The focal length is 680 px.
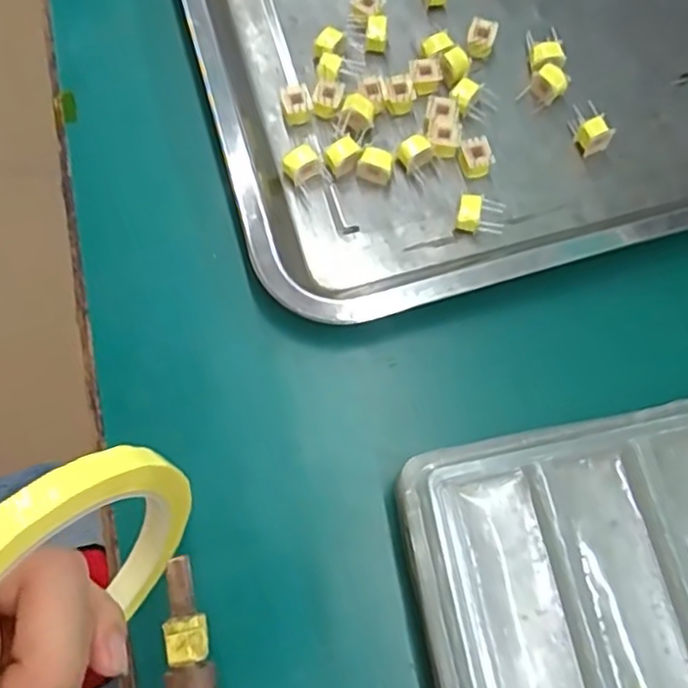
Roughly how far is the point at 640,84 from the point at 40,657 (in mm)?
364

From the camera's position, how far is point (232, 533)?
282 millimetres

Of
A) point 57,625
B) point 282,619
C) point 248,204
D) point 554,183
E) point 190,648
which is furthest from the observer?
point 554,183

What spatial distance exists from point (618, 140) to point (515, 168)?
0.056 meters

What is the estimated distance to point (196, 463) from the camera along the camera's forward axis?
28.9 centimetres

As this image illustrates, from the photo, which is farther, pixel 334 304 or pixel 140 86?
pixel 140 86

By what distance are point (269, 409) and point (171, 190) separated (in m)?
0.118

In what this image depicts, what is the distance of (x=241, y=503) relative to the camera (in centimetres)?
28.6

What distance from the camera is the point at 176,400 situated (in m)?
0.296

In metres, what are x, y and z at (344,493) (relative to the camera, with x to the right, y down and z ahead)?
(0.001, 0.063, 0.290)

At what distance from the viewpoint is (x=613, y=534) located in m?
0.251

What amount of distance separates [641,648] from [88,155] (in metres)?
0.323

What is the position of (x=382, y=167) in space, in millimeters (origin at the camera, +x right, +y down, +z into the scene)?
(18, -85, 324)

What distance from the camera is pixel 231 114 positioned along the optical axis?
314mm

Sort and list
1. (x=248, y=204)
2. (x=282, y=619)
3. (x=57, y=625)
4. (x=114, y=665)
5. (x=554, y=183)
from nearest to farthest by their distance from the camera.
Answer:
(x=57, y=625) → (x=114, y=665) → (x=282, y=619) → (x=248, y=204) → (x=554, y=183)

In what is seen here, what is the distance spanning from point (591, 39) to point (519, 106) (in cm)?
6.3

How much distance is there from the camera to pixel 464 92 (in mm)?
335

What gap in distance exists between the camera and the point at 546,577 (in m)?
0.247

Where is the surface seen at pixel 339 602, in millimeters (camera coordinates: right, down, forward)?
(-2, 104, 276)

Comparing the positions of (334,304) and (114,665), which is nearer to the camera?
(114,665)

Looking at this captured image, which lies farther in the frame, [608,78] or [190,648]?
[608,78]

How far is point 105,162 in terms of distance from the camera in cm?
33.7

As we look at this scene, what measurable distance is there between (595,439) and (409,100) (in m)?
0.191
